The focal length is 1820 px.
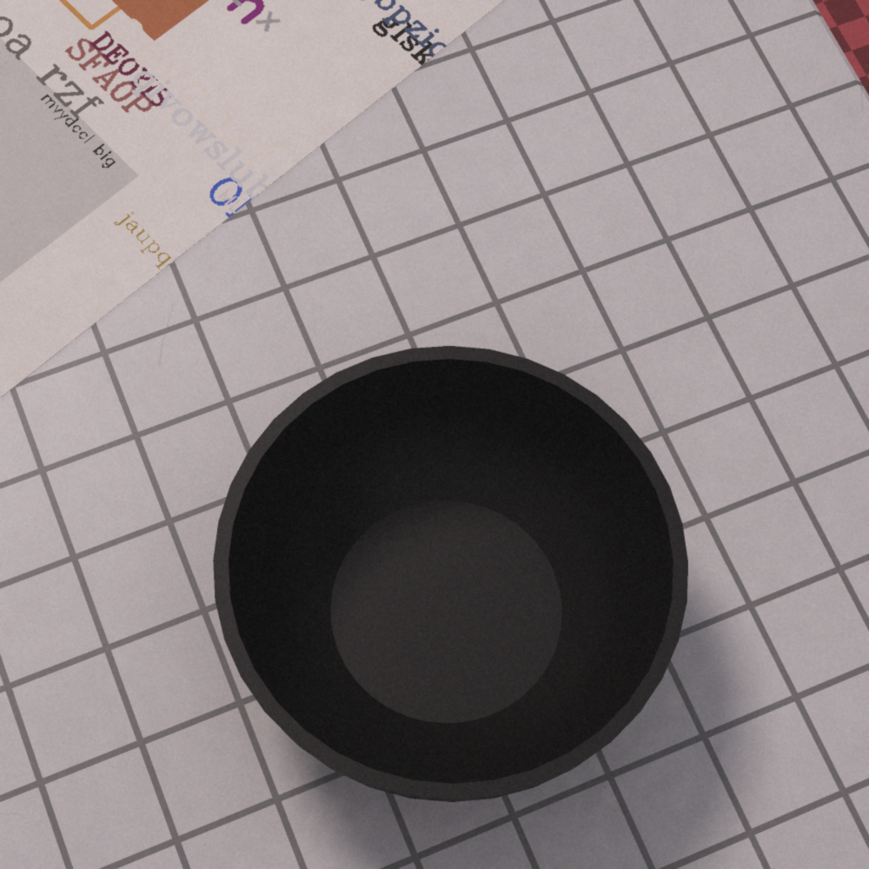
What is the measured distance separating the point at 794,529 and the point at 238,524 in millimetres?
125

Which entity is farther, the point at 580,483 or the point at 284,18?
the point at 284,18

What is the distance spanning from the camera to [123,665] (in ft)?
1.27

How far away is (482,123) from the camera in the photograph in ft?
1.44

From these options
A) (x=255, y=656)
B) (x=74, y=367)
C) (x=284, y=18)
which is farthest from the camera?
(x=284, y=18)

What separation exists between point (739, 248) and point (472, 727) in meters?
0.13

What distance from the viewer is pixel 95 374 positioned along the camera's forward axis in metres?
0.41

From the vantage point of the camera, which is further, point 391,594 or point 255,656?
point 391,594

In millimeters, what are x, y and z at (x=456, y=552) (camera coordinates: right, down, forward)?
(5, 25, 394)

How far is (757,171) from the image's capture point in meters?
0.44

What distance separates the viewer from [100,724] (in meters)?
0.38

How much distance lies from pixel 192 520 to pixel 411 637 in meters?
0.06

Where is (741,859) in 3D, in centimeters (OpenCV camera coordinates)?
(6.3, 8.7, 37.5)

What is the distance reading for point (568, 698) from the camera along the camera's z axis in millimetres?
376

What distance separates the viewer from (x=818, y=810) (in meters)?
0.38

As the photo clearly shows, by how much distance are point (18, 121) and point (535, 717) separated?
190 millimetres

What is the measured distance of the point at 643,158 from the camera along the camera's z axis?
43.7 cm

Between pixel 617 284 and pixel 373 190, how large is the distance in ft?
0.20

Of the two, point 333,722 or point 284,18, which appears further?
point 284,18

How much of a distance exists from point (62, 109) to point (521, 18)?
0.12 metres

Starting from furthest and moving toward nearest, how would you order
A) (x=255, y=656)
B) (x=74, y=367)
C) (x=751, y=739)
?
(x=74, y=367) > (x=751, y=739) > (x=255, y=656)

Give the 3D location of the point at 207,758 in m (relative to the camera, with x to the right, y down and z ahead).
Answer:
(-0.047, 0.068, 0.380)

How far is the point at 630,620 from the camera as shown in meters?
0.38
